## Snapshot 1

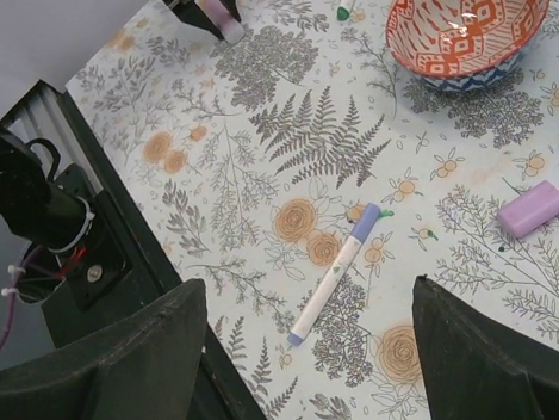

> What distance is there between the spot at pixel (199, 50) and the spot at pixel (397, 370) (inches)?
~17.3 inches
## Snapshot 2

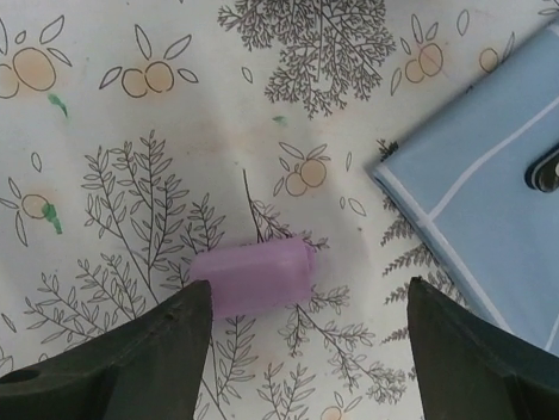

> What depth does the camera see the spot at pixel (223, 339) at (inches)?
~7.1 inches
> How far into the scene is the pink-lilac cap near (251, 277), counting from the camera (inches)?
~6.2 inches
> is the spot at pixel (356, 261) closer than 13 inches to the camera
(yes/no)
yes
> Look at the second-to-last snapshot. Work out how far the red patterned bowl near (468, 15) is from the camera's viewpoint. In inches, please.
~15.2 inches
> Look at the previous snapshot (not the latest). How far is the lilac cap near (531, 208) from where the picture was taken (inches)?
~11.5 inches
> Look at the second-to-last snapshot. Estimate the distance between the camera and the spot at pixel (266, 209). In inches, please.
~16.6 inches
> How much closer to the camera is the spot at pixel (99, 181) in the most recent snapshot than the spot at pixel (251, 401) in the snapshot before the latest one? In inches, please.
7.5 inches
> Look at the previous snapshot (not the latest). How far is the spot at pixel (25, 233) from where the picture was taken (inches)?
~18.6 inches
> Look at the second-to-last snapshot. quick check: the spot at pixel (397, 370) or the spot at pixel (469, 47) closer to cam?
the spot at pixel (397, 370)
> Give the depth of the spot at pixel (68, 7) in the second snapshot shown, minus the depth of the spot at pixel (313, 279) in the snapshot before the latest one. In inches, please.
-8.7 inches
